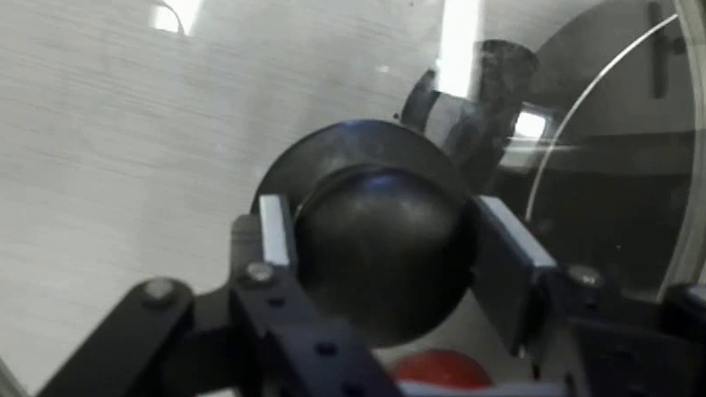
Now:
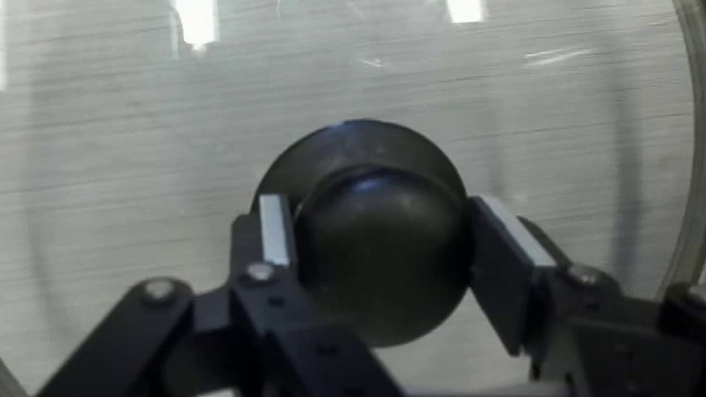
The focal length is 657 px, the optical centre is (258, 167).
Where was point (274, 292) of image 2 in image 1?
on the gripper
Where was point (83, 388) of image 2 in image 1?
on the gripper
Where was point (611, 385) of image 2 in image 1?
on the gripper
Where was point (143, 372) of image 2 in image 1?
on the gripper
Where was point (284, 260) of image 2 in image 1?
on the gripper
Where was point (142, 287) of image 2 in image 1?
on the gripper
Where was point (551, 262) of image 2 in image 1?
on the gripper
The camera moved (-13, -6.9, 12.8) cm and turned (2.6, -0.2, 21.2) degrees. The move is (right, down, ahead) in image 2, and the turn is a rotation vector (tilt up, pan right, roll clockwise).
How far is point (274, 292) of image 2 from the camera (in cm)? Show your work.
Match in image 1: it moves with the camera, so can't triangulate
Depth by eye ≈ 12.0 cm
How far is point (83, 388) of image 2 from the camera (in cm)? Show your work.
Match in image 1: it moves with the camera, so can't triangulate
Depth by eye ≈ 9.4 cm
